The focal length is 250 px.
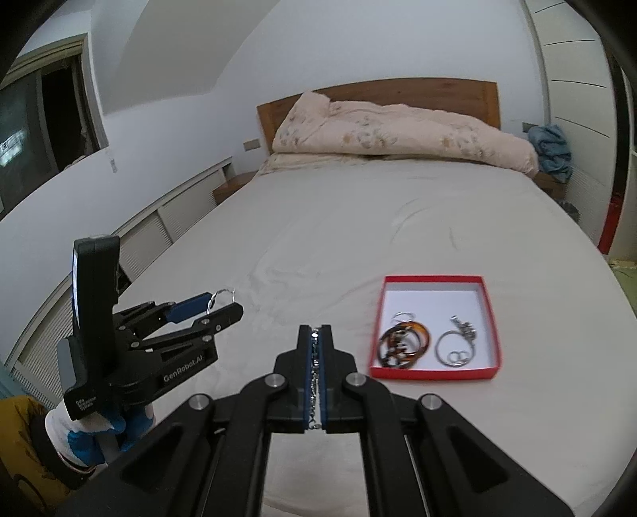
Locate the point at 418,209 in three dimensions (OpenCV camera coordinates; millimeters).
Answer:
(342, -191, 745)

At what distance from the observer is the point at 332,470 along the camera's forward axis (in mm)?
242

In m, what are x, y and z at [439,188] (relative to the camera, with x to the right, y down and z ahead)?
(0.498, -0.318, 0.857)

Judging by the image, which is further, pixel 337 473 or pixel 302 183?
pixel 302 183

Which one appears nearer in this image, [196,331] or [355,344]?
[196,331]

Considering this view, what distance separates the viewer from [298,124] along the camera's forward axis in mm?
1421

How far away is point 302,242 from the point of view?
2.370ft

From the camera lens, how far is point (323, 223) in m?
0.796

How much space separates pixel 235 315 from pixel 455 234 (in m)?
0.609

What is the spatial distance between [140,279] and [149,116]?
1.234 m

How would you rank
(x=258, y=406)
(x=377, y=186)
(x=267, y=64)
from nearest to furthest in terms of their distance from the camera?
(x=258, y=406) < (x=377, y=186) < (x=267, y=64)

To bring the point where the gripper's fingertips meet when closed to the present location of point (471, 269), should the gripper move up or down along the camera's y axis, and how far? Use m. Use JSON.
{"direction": "up", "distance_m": 0.032}

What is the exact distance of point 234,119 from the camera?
1.804 metres

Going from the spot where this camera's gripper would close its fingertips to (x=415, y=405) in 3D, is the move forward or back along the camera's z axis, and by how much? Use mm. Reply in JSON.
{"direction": "back", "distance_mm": 63}

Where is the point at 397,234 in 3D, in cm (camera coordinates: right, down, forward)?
(22.8, -9.3, 65.4)

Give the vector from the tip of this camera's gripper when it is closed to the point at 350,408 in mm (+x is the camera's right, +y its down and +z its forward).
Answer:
(11, 10, -59)

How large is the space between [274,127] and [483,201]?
65.20 inches

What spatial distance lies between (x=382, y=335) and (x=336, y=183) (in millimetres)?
876

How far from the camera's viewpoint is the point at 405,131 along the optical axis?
1.125 metres

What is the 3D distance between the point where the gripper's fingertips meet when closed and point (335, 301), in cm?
37.5

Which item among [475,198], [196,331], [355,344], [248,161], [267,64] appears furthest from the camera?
[248,161]

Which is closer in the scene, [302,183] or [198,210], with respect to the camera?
[302,183]

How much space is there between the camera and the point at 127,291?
0.754 metres

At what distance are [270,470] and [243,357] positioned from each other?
0.740 feet

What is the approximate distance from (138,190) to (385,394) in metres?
1.740

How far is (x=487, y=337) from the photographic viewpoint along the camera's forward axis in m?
0.331

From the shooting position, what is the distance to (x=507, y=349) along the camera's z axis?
302mm
